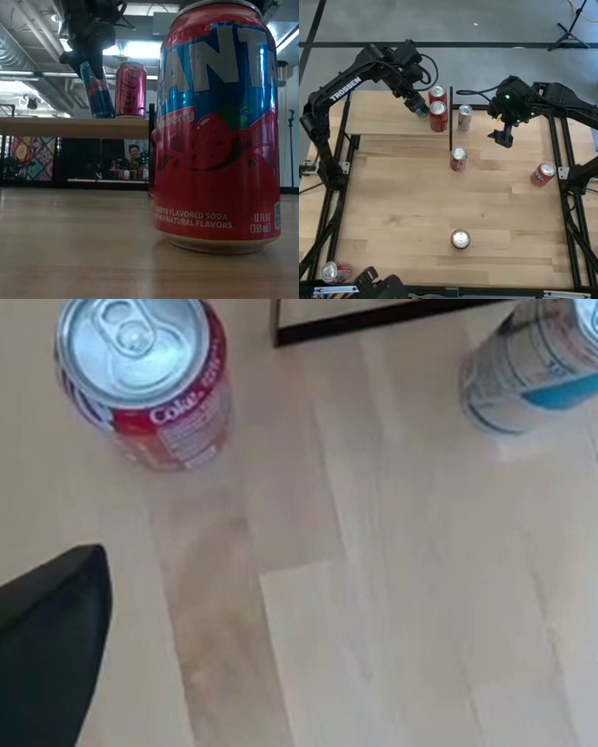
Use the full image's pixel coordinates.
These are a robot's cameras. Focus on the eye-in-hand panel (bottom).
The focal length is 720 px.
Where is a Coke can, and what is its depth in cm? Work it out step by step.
Location: (142, 368)
Edges: (60, 377), (226, 360)
Apparent size = sqrt((226 - 60)**2 + (377 - 360)**2) = 167 px
True size ~ 6.0 cm
Distance from the camera = focal length * true size / apparent size = 720 * 6.0 / 167 = 25.9 cm
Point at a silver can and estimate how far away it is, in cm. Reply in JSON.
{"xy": [582, 332], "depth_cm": 26.1}
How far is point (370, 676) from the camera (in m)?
0.364
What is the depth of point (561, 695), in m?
0.368
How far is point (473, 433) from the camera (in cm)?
38.9
